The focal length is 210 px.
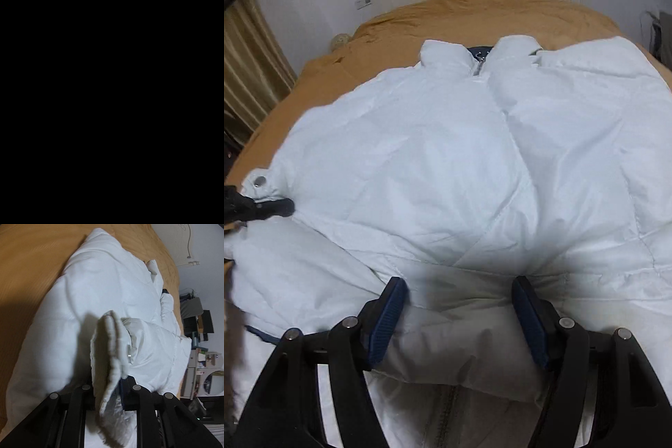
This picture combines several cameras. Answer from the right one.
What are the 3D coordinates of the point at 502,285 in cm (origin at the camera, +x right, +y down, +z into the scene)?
(3.0, 3.4, 11.2)

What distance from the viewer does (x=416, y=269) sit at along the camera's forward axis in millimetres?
119

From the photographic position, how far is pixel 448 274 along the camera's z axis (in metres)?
0.116

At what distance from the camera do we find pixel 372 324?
78mm

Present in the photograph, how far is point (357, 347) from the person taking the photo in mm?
67

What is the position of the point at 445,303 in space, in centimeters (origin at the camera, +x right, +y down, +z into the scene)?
(-0.2, 4.4, 11.2)

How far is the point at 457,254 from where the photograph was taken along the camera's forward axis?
11.9cm

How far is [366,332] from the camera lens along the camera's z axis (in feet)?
0.240

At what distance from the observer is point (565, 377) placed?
0.047m

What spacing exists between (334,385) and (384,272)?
0.263 ft

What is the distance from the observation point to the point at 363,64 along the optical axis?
0.508 meters

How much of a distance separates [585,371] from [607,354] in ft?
0.070

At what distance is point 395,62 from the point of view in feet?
1.458

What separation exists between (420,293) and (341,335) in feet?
0.175

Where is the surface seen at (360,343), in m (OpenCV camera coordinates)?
(-0.036, 0.048, 0.070)
